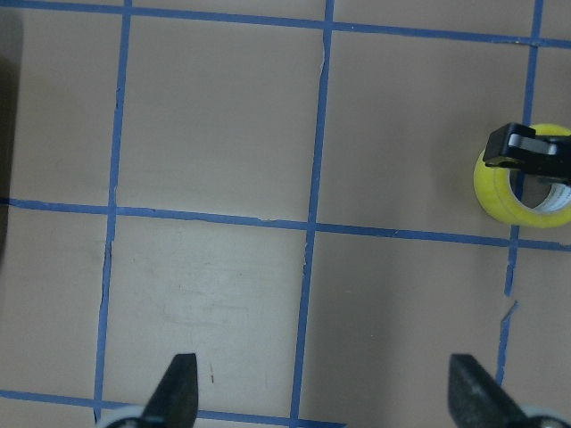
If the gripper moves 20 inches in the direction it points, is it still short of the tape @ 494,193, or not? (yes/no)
No
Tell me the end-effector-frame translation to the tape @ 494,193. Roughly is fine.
Move 21 centimeters right, 5 centimeters up and 30 centimeters forward.
